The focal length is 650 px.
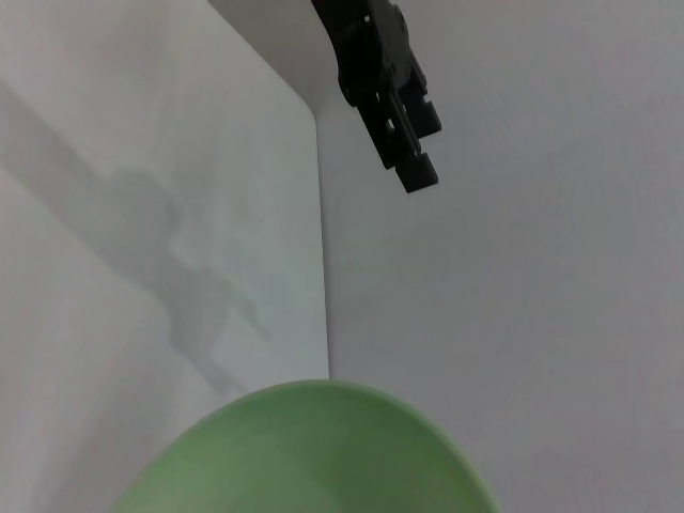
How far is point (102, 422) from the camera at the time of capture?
392 millimetres

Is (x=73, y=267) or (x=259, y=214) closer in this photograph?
(x=73, y=267)

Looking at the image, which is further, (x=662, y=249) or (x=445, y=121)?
(x=445, y=121)

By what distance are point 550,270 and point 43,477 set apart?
40.5cm

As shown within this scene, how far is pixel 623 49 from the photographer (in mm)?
616

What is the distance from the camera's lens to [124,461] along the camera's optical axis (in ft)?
1.29

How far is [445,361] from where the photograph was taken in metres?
0.57

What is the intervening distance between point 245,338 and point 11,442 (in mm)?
225

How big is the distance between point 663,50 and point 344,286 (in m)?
0.38

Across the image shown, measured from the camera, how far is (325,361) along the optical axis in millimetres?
641

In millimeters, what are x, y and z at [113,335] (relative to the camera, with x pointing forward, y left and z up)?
(427, 154, -51)

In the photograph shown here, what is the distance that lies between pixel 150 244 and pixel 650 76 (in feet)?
1.50

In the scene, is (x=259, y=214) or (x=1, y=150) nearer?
(x=1, y=150)

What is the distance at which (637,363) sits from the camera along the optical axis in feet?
1.54

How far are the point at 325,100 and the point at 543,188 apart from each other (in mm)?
399

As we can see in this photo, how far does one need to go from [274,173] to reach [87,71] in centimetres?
24.1

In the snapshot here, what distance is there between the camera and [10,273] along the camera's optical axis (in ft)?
1.25

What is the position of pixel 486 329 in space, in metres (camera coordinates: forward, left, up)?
(0.561, -0.119, -0.062)

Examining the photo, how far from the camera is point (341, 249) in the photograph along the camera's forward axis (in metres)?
0.73

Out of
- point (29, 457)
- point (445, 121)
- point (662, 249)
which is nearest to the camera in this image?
point (29, 457)

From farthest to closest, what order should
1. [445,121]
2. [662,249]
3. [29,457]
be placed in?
[445,121] > [662,249] > [29,457]

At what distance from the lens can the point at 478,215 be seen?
63.0 centimetres

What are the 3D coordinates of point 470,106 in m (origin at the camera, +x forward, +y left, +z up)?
(0.711, -0.133, 0.166)
